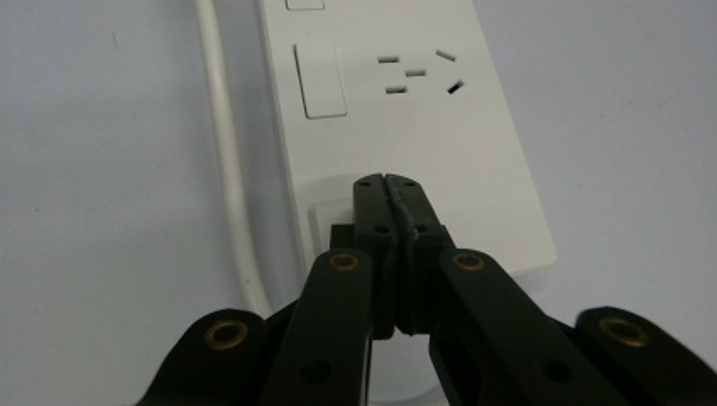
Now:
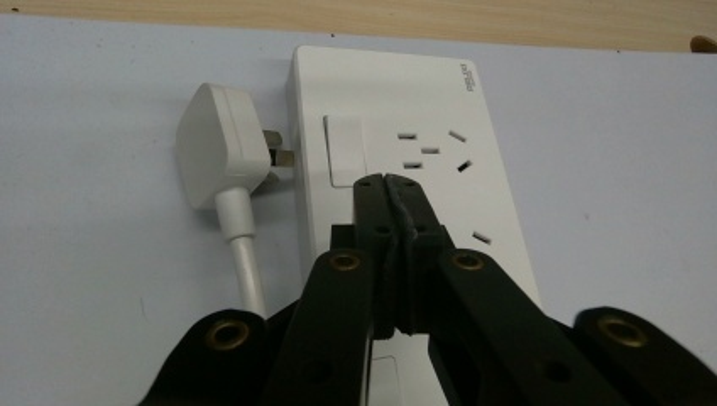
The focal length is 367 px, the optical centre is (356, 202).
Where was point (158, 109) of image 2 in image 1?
out of view
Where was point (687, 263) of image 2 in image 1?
[651, 30]
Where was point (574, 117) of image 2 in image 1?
out of view
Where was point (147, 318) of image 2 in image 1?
[119, 44]
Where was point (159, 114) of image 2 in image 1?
out of view
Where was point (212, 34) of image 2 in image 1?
out of view
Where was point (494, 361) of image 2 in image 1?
on the gripper
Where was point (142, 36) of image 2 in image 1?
out of view
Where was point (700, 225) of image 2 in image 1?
[670, 0]
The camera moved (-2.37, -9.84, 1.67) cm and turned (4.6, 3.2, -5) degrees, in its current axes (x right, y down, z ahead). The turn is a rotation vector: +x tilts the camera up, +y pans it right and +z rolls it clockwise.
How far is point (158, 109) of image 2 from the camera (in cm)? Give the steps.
Match in image 1: out of view, so can't triangulate
Depth: about 15.0 cm
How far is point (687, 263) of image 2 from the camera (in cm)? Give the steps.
Match in image 1: (651, 30)
Lens distortion: small
Without the rotation = (651, 30) rotated by (-4.6, -3.2, 5) degrees = (622, 94)
Shift in y = 94 - 263 = -169 px
Pixels from centre = 94 - 202 = -108 px
Depth = (focal length * move down - pixels from centre * move ahead) / shift = (367 * (-9.84) - (-108) * 1.67) / (-169) = (-3611.28 - (-180.36)) / (-169) = -3430.92 / (-169) = 20.3 cm
